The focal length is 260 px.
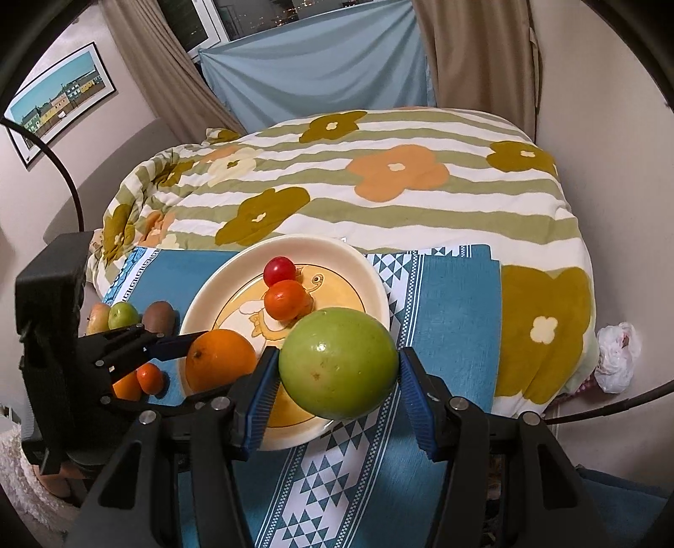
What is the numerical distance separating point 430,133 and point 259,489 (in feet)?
3.113

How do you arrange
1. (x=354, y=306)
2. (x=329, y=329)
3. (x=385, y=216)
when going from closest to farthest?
(x=329, y=329), (x=354, y=306), (x=385, y=216)

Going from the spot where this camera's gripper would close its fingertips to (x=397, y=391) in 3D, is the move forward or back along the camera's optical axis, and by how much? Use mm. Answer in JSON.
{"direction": "forward", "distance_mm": 50}

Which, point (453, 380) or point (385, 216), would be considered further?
point (385, 216)

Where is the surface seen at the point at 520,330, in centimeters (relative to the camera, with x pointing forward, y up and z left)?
(32.9, -6.5, -28.9)

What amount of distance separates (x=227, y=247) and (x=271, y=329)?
501mm

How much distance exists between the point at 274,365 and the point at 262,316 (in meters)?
0.153

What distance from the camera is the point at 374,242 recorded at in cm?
53.7

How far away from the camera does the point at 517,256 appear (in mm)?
398

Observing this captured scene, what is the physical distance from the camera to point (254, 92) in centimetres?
116.9

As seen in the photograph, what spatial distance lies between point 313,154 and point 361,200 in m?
0.357

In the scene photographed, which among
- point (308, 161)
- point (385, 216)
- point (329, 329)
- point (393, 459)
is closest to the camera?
point (329, 329)

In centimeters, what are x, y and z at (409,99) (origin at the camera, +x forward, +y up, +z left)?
(106.2, 99.9, -38.1)

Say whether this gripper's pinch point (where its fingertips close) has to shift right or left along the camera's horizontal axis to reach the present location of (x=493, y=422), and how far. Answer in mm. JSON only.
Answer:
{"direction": "right", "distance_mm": 50}

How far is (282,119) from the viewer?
1.322 m

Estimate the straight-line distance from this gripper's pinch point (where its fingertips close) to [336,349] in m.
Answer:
0.040

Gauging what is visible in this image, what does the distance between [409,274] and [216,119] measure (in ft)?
5.810

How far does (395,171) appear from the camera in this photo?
643 mm

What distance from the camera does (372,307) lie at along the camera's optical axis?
0.204m

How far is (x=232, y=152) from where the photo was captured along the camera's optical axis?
102.2 cm

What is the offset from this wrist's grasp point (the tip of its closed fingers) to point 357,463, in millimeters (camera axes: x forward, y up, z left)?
(27, -90, -14)

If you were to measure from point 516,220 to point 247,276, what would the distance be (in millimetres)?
518

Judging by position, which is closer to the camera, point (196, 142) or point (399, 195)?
point (399, 195)

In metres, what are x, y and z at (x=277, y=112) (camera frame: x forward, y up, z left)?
(1.283, 1.073, 0.367)

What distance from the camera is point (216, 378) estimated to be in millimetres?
156

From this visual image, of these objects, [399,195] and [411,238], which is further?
[399,195]

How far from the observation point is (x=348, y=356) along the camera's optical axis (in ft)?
0.300
